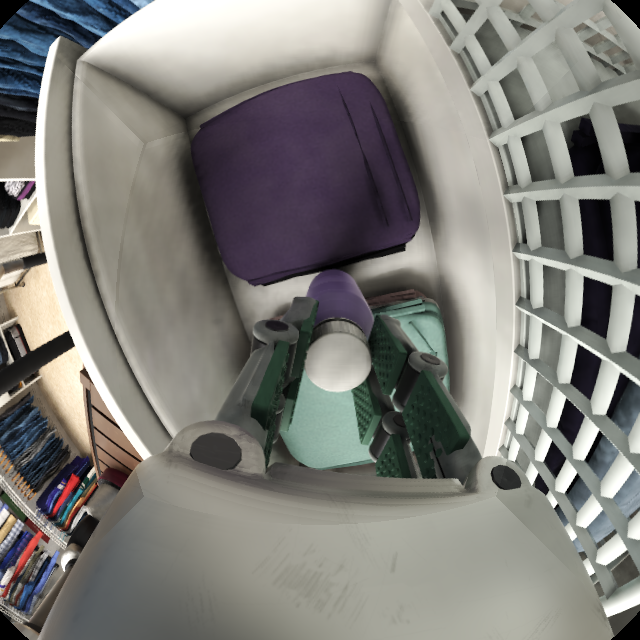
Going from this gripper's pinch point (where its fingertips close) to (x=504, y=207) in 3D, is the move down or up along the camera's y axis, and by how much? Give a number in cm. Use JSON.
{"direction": "up", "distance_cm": 6.9}

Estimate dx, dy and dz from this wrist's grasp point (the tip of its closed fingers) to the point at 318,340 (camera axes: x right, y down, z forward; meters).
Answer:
(-0.009, -0.012, -0.005)

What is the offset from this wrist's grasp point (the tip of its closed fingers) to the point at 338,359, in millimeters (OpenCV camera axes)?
(0, -3, -3)

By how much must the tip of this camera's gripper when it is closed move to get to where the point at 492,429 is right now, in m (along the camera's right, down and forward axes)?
(0.103, 0.049, 0.006)

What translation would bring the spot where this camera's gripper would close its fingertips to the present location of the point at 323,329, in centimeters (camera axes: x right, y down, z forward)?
(-0.7, -1.7, 0.1)

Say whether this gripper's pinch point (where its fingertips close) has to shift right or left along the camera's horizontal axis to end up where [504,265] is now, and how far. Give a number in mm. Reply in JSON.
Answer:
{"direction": "right", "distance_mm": 75}

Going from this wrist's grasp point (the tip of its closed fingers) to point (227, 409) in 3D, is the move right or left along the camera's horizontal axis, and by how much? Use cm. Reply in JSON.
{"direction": "left", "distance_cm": 2.9}

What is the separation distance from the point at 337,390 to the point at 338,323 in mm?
34

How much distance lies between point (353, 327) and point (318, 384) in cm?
3.4

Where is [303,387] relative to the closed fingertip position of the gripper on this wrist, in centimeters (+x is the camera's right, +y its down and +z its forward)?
(-2.8, 5.6, 16.8)

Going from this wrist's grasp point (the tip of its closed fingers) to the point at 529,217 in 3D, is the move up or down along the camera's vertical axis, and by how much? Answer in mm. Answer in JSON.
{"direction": "up", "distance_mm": 61}

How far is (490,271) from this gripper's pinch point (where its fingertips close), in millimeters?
161

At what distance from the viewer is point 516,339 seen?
10.1cm

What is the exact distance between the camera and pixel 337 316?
0.146 meters

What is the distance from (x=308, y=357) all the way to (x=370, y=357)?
30 mm

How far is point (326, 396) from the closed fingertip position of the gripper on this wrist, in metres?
0.183

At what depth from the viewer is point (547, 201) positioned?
75 millimetres

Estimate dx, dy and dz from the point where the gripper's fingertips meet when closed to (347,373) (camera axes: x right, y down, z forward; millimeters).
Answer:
(5, 4, 0)

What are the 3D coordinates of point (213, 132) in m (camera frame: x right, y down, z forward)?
(-0.120, -0.212, 0.224)

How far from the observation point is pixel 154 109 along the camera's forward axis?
0.185m
